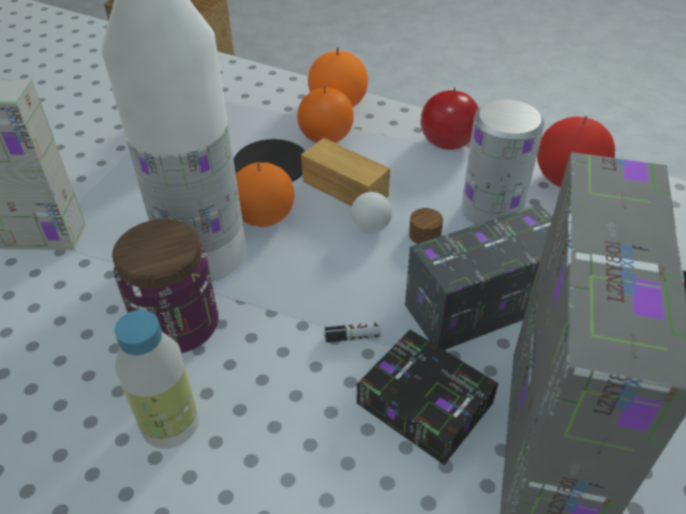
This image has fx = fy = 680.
Where along the depth axis is the spot at pixel (639, 155), counting from the camera? Depth: 1.970 metres.
Estimate the camera's range to the box at (2, 162). Estimated at 0.618 metres.
Which one is less deep in the scene, the jar at (167, 280) or the spot at pixel (682, 82)? Should be the jar at (167, 280).
which is deeper the spot at pixel (110, 190) or the spot at pixel (213, 318) The spot at pixel (110, 190), I'd say.
Does the spot at pixel (468, 285) lie beyond 1 metre of the camera? Return a boolean. false
